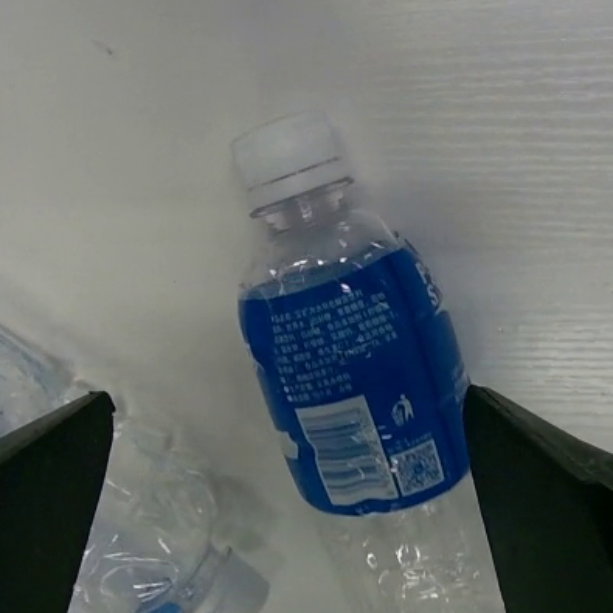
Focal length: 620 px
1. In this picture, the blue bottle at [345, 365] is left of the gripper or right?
Right
